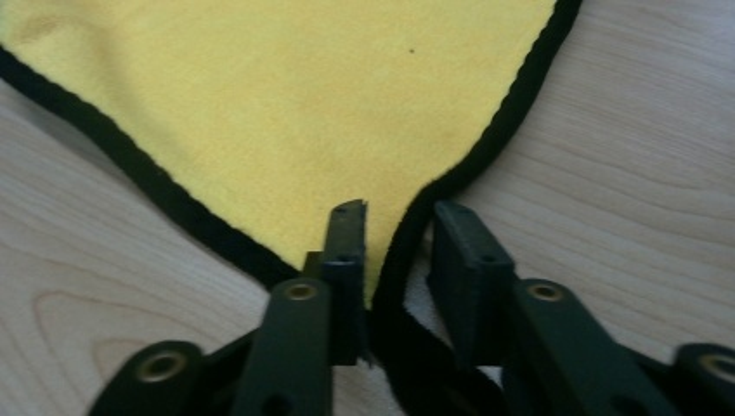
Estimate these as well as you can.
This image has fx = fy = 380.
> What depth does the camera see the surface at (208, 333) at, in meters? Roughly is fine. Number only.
0.11
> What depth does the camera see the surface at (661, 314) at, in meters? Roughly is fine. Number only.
0.10
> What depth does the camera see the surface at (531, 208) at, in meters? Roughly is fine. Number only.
0.12
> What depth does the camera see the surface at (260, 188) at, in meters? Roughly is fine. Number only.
0.11
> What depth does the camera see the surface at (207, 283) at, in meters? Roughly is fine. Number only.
0.11
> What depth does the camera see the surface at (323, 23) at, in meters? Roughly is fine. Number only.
0.17
